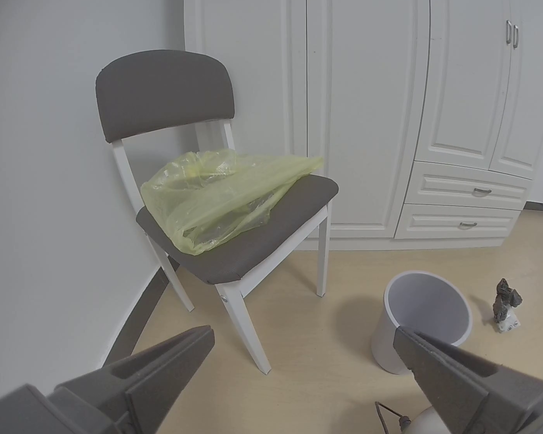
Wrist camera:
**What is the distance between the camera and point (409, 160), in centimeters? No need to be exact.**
It's 62 cm away.

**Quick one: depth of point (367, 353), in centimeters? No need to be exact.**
47 cm from the camera.

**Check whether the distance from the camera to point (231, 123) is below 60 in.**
yes

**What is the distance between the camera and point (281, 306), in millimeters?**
Around 679 mm.

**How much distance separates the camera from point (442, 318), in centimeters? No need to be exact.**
I'd estimate 38 cm.

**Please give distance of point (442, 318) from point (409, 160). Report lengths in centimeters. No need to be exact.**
Just about 55 cm.

